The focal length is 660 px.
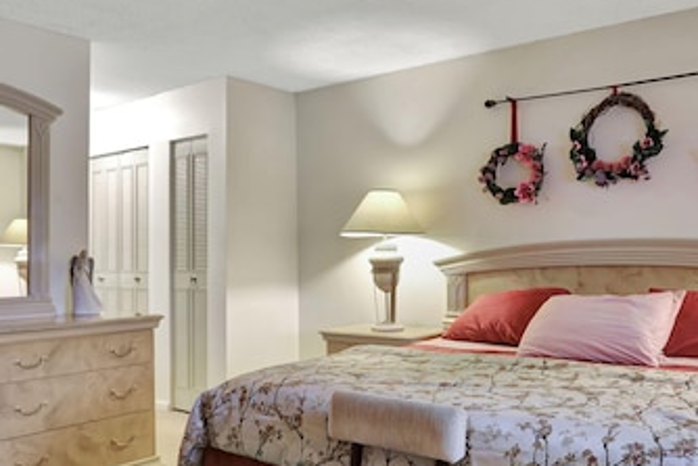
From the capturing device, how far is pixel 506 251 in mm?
3983

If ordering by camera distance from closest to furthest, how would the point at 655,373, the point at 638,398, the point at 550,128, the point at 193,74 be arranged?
1. the point at 638,398
2. the point at 655,373
3. the point at 550,128
4. the point at 193,74

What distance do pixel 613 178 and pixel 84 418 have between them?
3076mm

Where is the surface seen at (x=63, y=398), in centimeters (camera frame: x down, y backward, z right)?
(81, -336, -139)

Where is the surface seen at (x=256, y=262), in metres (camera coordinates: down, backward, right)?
(0.21, -4.89, -0.66)

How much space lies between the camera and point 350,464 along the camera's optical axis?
2076mm

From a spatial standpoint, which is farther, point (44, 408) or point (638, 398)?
point (44, 408)

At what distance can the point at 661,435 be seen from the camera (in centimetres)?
164

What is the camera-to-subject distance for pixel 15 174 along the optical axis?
3.68 meters

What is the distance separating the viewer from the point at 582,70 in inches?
149

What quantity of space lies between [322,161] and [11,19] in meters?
2.19

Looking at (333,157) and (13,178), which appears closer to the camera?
(13,178)

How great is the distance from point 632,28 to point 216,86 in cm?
281

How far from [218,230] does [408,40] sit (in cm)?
189

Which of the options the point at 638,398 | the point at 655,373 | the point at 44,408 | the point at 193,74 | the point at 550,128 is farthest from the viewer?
the point at 193,74

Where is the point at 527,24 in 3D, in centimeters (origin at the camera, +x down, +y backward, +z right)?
(-117, -366, 101)

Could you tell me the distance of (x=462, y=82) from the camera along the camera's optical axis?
4.30m

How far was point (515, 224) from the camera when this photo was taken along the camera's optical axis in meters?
4.02

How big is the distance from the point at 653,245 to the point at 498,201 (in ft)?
3.19

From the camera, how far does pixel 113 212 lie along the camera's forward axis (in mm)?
5604

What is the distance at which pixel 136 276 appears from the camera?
5.40 meters

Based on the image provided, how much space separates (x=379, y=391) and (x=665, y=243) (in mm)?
2041
